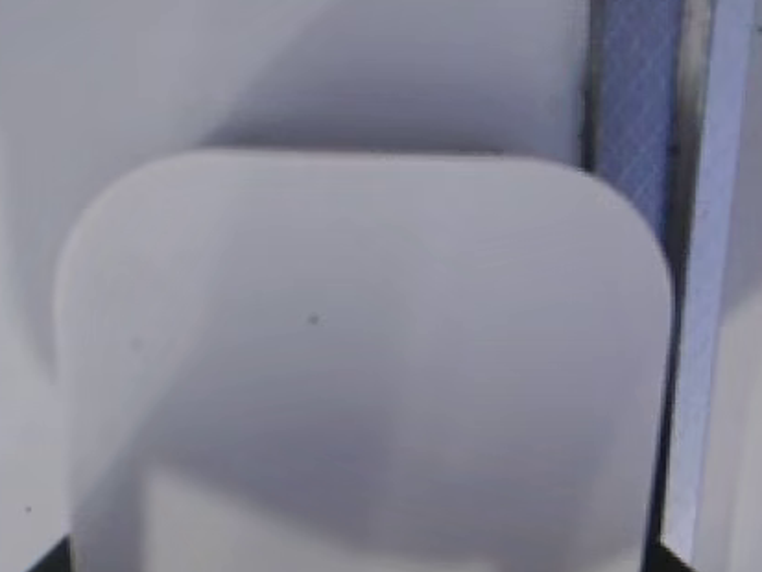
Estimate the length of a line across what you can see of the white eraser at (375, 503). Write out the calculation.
Real size ≈ 6.2 cm
Endpoints: (72, 503), (648, 503)
Size in pixels = 648 - 72 = 576 px
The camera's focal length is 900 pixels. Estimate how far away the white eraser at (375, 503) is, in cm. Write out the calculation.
Distance from the camera = focal length × real size / size in pixels = 900 × 6.2 / 576 = 9.7 cm
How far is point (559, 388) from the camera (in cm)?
9.4
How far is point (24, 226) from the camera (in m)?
0.113
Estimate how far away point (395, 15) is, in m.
0.105
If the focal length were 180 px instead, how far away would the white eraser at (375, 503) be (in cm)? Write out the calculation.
Distance from the camera = focal length × real size / size in pixels = 180 × 6.2 / 576 = 1.9 cm
